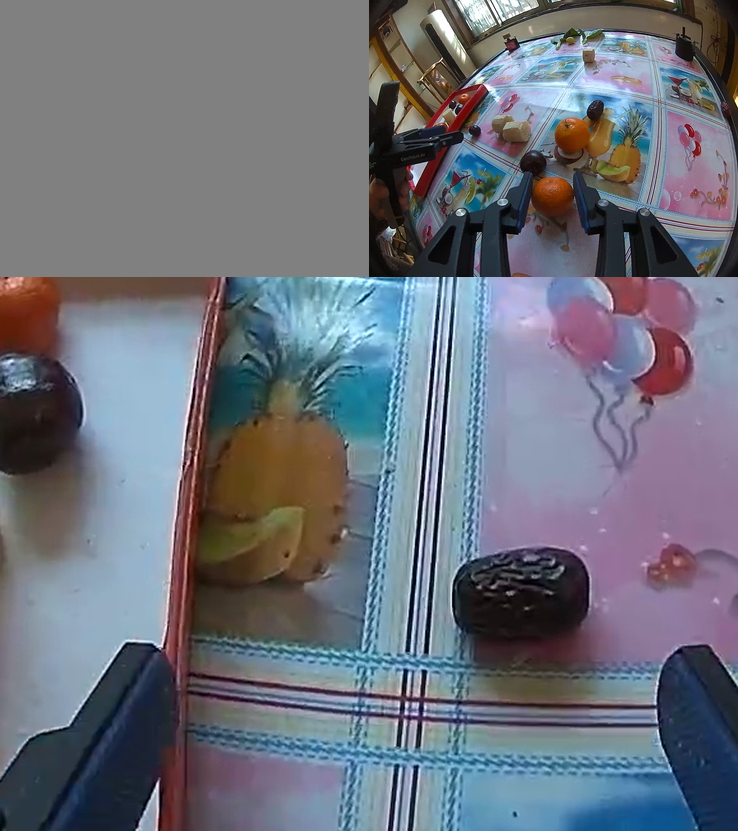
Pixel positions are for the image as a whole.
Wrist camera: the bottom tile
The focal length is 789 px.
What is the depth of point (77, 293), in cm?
20.4
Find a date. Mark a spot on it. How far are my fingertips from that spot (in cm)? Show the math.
Where the fingertips would meet: pixel (416, 651), depth ≈ 13.1 cm
Date: pixel (520, 594), depth ≈ 14.2 cm
Ahead = object depth − fingertip depth = 14.2 − 13.1 = 1.1 cm
Right of the fingertips ≈ 1.9 cm
Down from the fingertips ≈ -0.7 cm
Distance = √(ahead² + right² + down²) = √(1.1² + 1.9² + (-0.7)²) = 2.3 cm
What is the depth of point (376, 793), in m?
0.139
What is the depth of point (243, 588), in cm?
16.2
